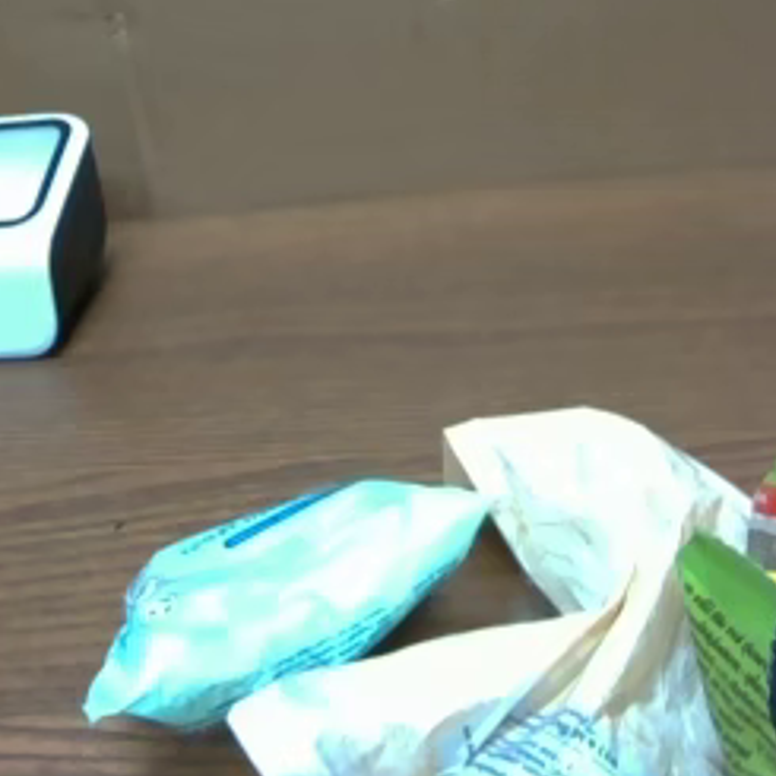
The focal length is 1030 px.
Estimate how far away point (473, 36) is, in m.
0.591
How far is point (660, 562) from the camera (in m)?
0.261
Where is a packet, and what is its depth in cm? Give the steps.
Position in the image: (267, 600)
Edge pixels: (95, 678), (481, 502)
Apparent size = sqrt((481 - 95)^2 + (678 - 502)^2) = 424 px
Actual size ≈ 12.0 cm
Depth = focal length * actual size / apparent size = 1030 * 12.0 / 424 = 29.2 cm
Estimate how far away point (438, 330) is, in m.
0.487
